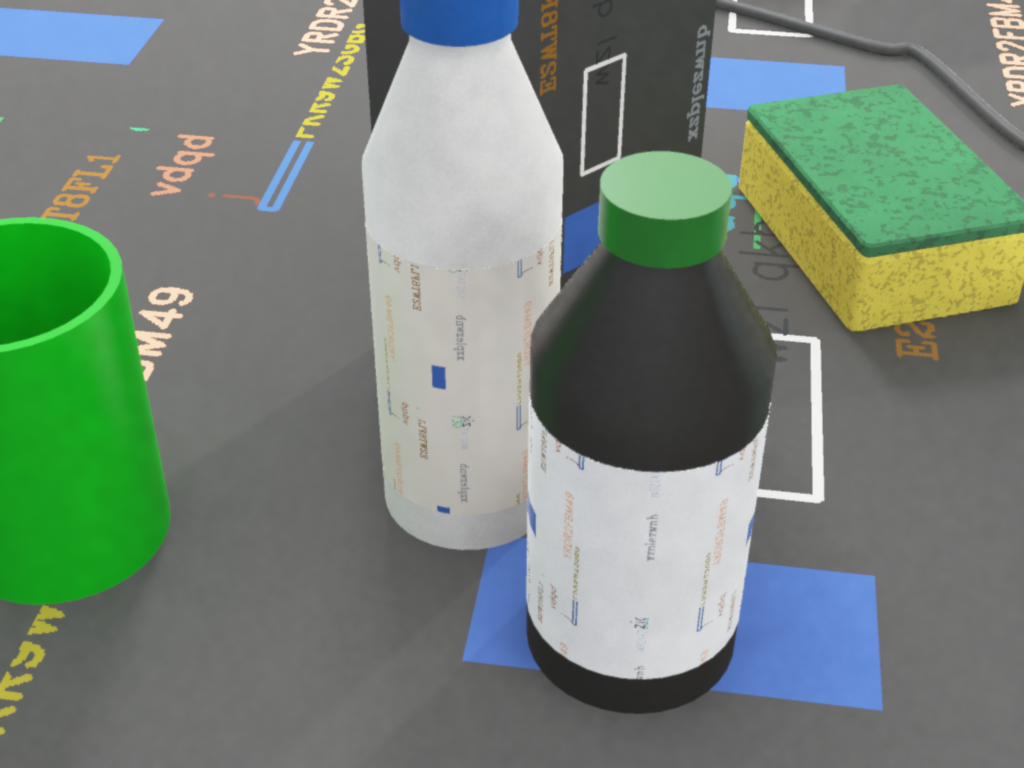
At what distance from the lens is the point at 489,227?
0.381 meters

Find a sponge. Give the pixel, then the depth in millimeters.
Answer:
(883, 206), 537 millimeters

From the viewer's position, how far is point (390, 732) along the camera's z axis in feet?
1.310

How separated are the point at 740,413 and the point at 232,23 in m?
0.488

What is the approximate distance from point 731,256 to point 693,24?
0.129 meters

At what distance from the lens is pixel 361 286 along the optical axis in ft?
1.854

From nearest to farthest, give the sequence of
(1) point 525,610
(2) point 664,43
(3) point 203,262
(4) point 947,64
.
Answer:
(1) point 525,610 → (2) point 664,43 → (3) point 203,262 → (4) point 947,64

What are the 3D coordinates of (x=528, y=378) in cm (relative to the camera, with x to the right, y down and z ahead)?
(0.5, -0.2, 42.0)

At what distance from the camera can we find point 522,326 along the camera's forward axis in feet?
1.334

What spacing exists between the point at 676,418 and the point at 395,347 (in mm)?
106

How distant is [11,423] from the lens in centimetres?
39.2

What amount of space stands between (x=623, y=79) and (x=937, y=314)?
0.539ft

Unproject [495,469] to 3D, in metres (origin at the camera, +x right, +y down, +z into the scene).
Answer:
(-0.005, 0.025, 0.435)

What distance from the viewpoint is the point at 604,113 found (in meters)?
0.467

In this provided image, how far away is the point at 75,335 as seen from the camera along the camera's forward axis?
0.387 metres

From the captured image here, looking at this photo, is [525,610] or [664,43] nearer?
[525,610]

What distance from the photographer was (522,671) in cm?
41.6

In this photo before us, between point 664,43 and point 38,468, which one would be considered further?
point 664,43
